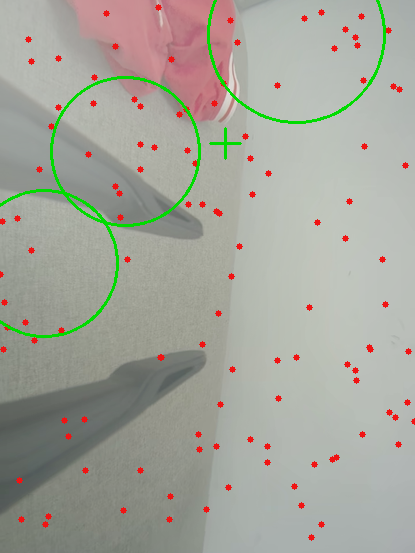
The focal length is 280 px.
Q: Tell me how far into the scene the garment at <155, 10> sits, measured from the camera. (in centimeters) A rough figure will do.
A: 20 cm.
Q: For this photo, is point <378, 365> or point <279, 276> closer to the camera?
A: Point <378, 365>.
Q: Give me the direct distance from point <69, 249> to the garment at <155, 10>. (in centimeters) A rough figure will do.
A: 17 cm.
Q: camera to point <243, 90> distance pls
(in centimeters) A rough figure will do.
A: 46 cm.
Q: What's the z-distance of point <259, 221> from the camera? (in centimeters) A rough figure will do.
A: 62 cm.
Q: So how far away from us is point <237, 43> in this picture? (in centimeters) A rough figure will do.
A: 43 cm.
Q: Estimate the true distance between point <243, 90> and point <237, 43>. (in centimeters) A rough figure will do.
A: 6 cm.
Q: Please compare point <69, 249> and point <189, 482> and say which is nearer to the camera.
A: Point <69, 249>.
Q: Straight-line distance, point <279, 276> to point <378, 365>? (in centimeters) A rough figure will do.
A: 25 cm.
